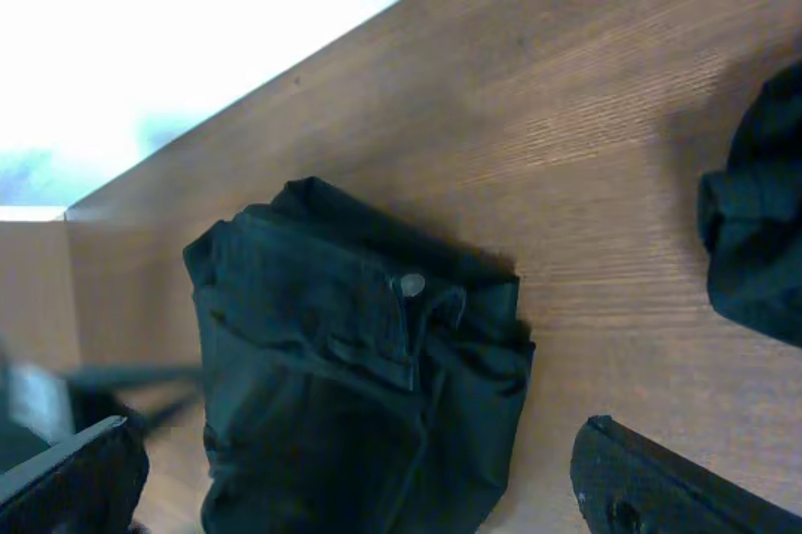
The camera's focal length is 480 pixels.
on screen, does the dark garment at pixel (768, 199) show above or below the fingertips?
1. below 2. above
2.
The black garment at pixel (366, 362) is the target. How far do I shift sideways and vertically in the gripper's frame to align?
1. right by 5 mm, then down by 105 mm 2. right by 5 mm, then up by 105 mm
1.
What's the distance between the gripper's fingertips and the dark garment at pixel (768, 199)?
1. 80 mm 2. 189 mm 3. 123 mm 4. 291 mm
2.
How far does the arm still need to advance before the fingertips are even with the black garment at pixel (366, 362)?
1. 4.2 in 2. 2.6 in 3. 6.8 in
3.
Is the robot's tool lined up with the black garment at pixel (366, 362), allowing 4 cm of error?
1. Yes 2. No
2.
